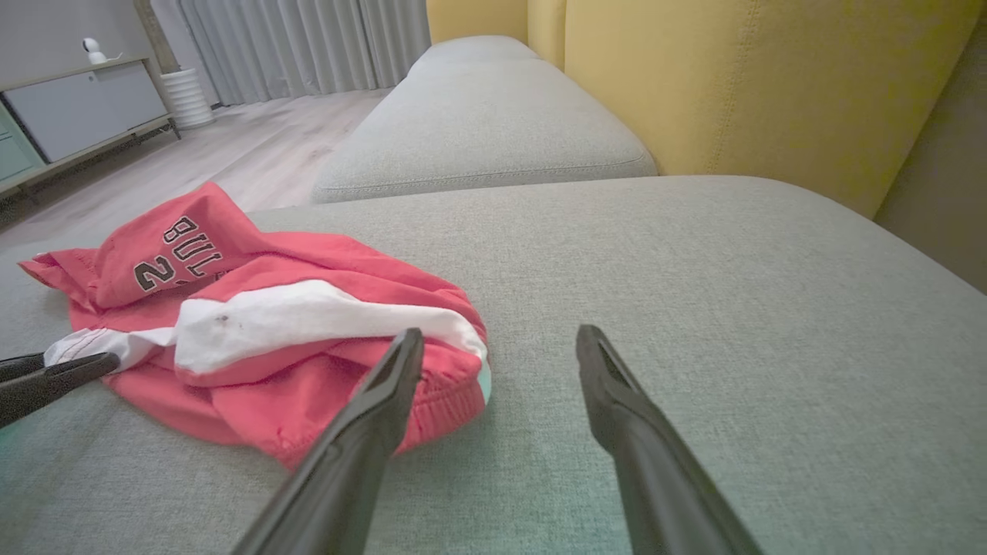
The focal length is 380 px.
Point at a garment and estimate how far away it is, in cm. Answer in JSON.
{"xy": [248, 318], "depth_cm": 15.6}
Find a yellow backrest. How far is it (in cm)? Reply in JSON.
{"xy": [779, 89], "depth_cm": 43.9}
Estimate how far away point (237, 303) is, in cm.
16.2
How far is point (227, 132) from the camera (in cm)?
244.1
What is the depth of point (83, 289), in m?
0.259
